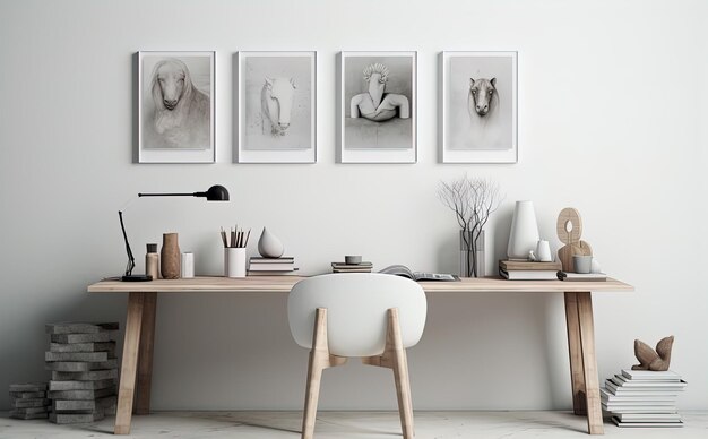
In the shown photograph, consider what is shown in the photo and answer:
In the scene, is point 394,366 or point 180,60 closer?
point 394,366

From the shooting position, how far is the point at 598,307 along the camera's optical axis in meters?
4.08

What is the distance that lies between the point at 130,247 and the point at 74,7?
4.03ft

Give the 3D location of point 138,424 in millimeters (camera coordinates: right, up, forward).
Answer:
(-996, -949, 3742)

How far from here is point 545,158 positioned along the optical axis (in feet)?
13.3

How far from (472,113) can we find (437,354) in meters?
1.22

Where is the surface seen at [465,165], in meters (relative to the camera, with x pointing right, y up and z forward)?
(0.56, 0.27, 4.05)

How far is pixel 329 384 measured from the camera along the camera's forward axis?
4.05 meters

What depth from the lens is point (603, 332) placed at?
160 inches

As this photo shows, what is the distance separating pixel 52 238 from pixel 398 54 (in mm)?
1958

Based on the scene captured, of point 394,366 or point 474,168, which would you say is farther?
point 474,168

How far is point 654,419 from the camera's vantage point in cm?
371

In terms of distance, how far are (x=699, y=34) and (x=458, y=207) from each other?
1486 mm

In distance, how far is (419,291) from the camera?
10.5 feet

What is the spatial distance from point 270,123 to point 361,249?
2.53 ft

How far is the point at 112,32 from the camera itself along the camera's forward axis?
4043 millimetres

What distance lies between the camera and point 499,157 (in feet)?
13.3

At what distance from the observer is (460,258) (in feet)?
13.1

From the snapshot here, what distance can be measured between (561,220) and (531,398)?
916mm

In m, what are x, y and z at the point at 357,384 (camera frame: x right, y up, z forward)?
(0.02, -0.82, 4.05)
